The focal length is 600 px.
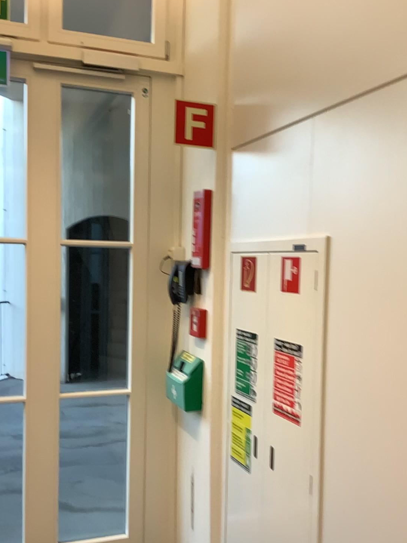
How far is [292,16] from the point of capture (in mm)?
2198

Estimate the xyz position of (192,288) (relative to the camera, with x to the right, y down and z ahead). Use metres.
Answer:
(-0.05, 0.08, 3.01)

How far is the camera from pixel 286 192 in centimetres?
221

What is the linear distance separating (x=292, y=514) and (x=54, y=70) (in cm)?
229

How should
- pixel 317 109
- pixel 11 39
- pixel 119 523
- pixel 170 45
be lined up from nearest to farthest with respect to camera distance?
pixel 317 109
pixel 11 39
pixel 170 45
pixel 119 523

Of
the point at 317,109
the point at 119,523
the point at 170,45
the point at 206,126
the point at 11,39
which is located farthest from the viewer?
the point at 119,523

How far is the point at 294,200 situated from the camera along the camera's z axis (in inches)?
84.9

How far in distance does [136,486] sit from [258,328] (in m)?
1.34

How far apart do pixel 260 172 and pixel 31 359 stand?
147cm

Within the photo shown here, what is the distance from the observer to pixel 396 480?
1.61 meters

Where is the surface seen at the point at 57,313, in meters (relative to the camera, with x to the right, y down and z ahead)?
(-0.74, 0.21, 3.04)

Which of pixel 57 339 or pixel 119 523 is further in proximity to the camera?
pixel 119 523

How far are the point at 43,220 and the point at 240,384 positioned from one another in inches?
50.2

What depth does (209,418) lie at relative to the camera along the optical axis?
2792 millimetres

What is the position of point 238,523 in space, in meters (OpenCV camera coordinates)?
(0.15, 1.08, 2.55)

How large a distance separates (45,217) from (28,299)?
41cm

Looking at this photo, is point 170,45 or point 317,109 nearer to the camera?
point 317,109

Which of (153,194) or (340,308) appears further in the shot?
(153,194)

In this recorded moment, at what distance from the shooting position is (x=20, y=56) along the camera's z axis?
292cm

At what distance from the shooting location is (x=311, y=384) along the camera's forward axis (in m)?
2.01

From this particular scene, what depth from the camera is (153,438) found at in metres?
3.18

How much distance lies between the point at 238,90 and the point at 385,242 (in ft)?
4.13

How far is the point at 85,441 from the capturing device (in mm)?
4815
